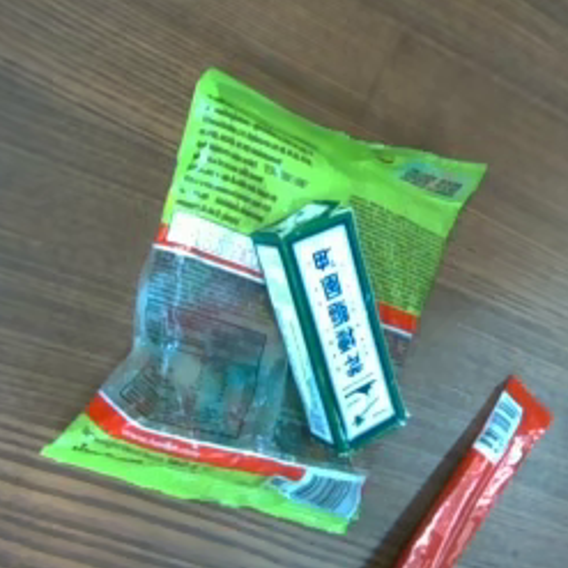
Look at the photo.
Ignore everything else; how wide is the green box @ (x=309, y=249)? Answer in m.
0.039 m
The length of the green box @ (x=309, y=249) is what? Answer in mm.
96 mm
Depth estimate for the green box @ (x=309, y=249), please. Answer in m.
0.284 m
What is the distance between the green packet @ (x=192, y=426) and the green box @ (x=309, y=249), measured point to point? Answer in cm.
8.0 cm
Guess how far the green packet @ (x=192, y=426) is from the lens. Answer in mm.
282 mm
